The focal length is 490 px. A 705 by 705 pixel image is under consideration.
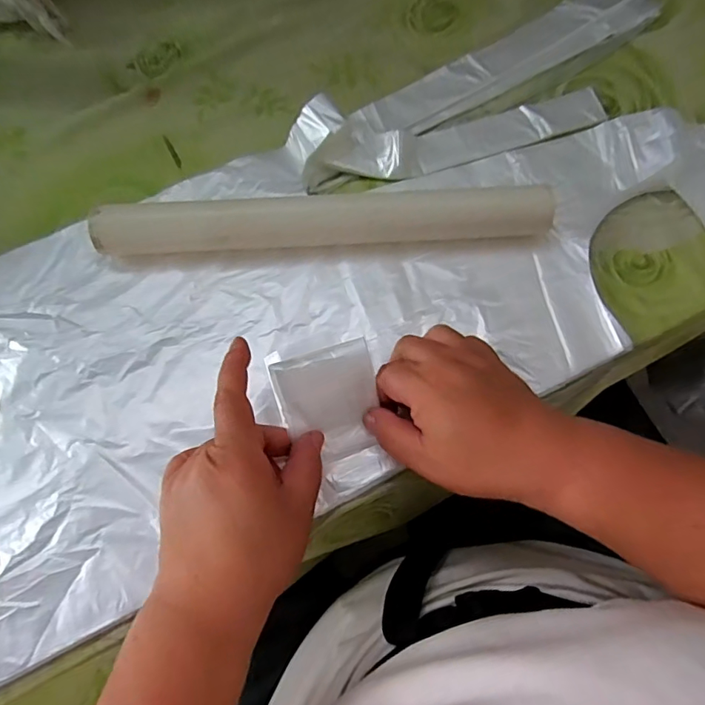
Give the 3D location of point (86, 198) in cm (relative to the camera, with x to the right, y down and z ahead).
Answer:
(-24.6, -14.2, 45.1)

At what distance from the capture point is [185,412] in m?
0.360

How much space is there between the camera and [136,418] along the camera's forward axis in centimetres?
35.9

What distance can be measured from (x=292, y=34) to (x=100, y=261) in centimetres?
30.8

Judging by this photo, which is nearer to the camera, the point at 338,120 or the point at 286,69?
the point at 338,120

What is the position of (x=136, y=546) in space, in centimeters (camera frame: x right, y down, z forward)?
(-14.6, 13.2, 33.0)

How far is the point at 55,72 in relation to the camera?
49.0 centimetres

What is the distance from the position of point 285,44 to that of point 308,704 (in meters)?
0.580

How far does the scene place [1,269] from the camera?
0.394 metres

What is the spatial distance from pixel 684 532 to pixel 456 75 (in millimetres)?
434

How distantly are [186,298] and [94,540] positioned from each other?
187 mm

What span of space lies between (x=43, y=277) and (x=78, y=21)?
1.018 ft

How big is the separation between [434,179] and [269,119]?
0.172 m

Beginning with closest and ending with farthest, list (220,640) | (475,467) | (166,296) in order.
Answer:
(220,640) < (475,467) < (166,296)

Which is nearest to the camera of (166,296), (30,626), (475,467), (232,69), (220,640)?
(220,640)

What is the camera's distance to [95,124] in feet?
1.543

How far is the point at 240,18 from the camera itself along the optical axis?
50.7 centimetres

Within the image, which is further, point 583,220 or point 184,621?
point 583,220

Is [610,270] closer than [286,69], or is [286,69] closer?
[610,270]

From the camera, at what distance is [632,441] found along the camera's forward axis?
275 millimetres

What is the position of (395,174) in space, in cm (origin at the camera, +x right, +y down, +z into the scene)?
(3.8, -16.1, 44.0)

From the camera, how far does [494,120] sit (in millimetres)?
466

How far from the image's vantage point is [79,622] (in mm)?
317
